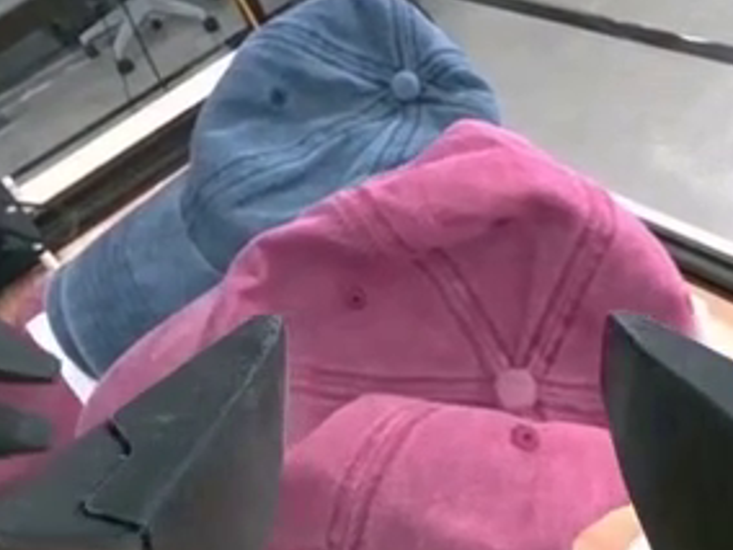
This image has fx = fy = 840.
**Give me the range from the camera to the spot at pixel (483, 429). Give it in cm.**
27.9 cm

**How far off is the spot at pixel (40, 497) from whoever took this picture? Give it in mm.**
64 mm

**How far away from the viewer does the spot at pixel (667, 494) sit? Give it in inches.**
3.5 in

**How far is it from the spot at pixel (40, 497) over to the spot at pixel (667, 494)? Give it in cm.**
6.2 cm

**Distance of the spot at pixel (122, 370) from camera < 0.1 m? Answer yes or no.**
No

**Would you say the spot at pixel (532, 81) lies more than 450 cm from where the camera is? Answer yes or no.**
No

